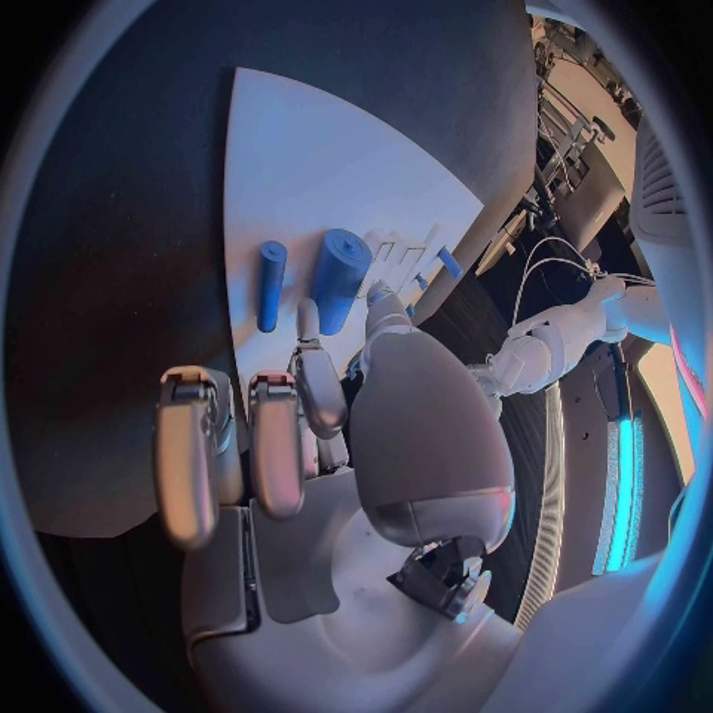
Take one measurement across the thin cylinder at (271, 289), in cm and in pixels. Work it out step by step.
Actual span ~ 4.8 cm
Opposite edges: (270, 332), (273, 241)
Span in pixels = sqrt((273 - 270)**2 + (332 - 241)**2) = 91 px
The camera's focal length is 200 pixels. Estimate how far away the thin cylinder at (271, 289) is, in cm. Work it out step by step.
Distance = focal length * actual span / span in pixels = 200 * 4.8 / 91 = 10.5 cm
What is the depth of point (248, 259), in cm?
10.0
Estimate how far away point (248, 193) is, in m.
0.07
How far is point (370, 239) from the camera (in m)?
0.16
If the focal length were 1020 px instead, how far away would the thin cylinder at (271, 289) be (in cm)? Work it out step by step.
Distance = focal length * actual span / span in pixels = 1020 * 4.8 / 91 = 53.8 cm
